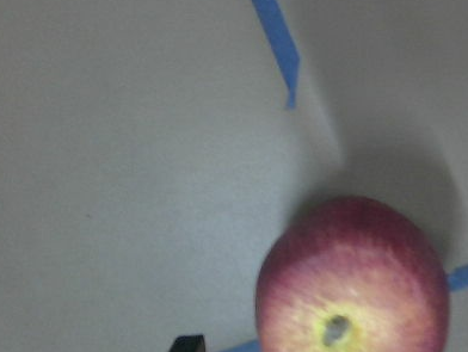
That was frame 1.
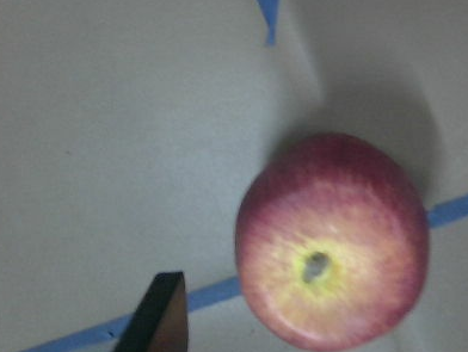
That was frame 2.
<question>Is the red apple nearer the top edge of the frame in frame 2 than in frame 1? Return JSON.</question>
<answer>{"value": "yes"}</answer>
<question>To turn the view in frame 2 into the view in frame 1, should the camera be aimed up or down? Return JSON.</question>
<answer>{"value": "up"}</answer>
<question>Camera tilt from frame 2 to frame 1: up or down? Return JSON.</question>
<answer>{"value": "up"}</answer>
